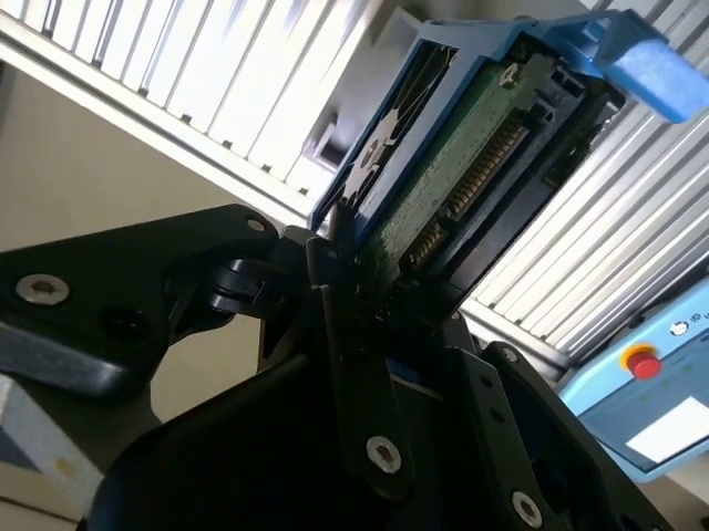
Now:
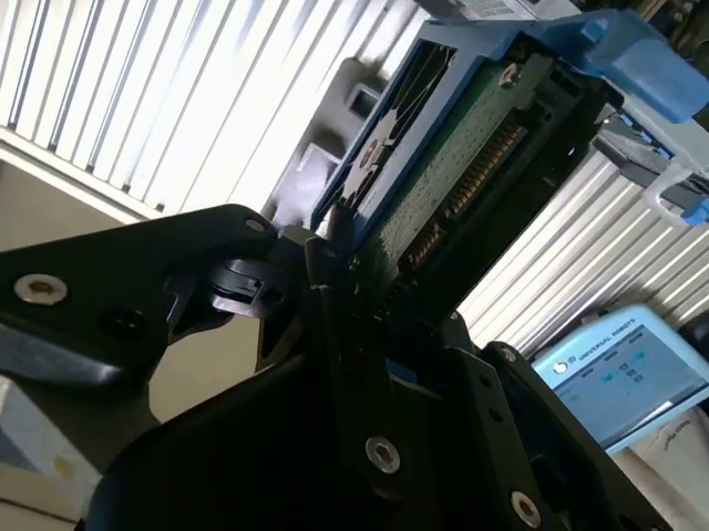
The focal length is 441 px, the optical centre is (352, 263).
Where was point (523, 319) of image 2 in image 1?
[622, 273]
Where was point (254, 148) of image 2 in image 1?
[303, 41]
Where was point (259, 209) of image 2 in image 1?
[306, 126]
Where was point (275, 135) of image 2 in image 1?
[332, 22]
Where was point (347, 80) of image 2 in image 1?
out of view
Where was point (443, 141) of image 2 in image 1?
on the gripper
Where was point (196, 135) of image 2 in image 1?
[230, 22]
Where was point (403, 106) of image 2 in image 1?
moved
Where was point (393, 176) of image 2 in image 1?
moved
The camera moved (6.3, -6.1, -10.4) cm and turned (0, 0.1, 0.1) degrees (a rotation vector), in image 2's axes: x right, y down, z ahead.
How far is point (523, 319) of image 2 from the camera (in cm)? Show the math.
Same point in image 1: (622, 273)
Lens distortion: small
Without the rotation = (622, 273) rotated by (0, -0.1, -0.1) degrees = (621, 273)
Disparity in x = 621 - 523 = 98 px
Pixels from centre = 621 - 352 = 269 px
Depth = (focal length · move right - pixels from centre · move ahead) / disparity = (441 · 6.3 - 269 · (-10.4)) / 98 = (2778.3 - (-2797.6)) / 98 = 5575.9 / 98 = 56.9 cm
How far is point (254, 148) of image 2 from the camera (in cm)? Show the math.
Same point in image 1: (303, 41)
Lens distortion: small
Without the rotation = (303, 41) rotated by (0, -0.1, -0.1) degrees = (302, 41)
Disparity in y = 41 - 148 = -107 px
Pixels from centre = 41 - 263 = -222 px
Depth = (focal length · move down - pixels from centre · move ahead) / disparity = (441 · (-6.1) - (-222) · (-10.4)) / (-107) = (-2690.1 - 2308.8) / (-107) = -4998.9 / (-107) = 46.7 cm
